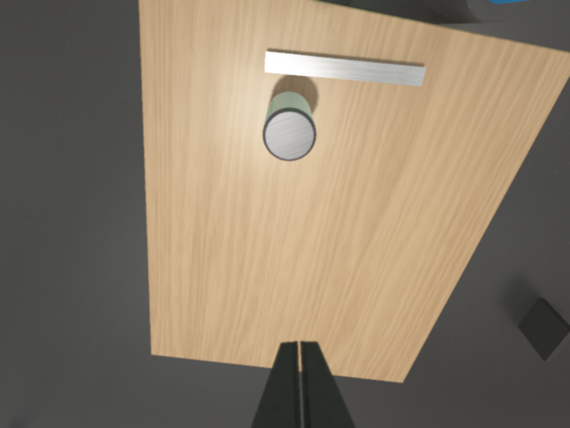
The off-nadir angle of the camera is 29°.
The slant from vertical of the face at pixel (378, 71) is 90°.
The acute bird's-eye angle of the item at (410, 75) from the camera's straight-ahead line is 85°.
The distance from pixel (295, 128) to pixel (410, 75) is 0.20 m.
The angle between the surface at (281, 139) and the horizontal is 0°.
